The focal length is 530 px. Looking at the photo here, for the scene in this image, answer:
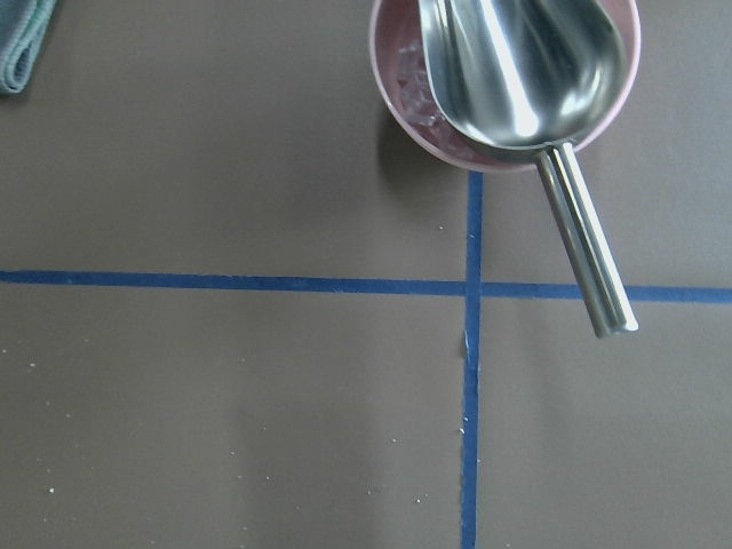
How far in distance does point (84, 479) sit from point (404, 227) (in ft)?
0.951

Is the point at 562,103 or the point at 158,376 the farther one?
the point at 158,376

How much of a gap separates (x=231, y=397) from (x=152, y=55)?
254mm

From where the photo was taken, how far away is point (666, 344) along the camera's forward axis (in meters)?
0.351

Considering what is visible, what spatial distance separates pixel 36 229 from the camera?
386mm

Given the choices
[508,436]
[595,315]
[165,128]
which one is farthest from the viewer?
[165,128]

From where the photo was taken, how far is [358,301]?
14.43 inches

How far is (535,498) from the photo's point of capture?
353mm

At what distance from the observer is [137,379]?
376 millimetres

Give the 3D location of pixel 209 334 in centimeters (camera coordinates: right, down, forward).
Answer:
(-11.1, 4.4, 37.3)

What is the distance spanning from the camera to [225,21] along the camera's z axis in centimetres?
38.2

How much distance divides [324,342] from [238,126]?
166 mm

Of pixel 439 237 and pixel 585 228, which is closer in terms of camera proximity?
pixel 585 228

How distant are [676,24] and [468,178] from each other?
17.6 cm

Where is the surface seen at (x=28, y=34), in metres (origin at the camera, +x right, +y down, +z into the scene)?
(-0.243, -0.171, 0.377)

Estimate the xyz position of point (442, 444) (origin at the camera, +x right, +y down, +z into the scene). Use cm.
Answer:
(5.1, 11.6, 35.9)

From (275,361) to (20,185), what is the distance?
0.230 meters

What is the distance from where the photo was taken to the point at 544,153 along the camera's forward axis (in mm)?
264

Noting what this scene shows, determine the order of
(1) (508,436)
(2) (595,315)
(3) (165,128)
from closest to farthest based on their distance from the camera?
1. (2) (595,315)
2. (1) (508,436)
3. (3) (165,128)

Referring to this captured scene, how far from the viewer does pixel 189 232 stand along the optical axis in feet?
1.239

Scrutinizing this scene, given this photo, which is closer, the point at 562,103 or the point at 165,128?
the point at 562,103

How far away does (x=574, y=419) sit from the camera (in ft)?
1.159

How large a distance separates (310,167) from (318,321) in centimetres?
10.9
